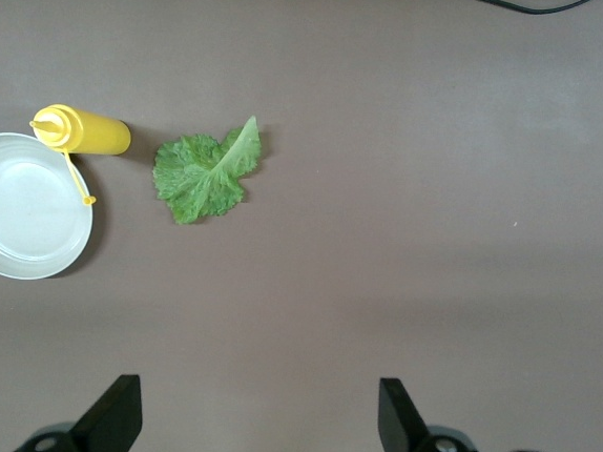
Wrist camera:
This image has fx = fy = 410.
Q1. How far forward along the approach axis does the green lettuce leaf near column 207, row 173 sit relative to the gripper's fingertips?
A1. about 38.7 centimetres

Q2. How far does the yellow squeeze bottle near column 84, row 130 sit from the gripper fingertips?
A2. about 36.8 centimetres

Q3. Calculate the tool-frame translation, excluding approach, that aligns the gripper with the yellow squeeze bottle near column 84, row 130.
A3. left by 20.0 centimetres and up by 14.2 centimetres

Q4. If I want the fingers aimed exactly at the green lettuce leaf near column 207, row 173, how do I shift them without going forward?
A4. left by 9.5 centimetres and up by 10.2 centimetres

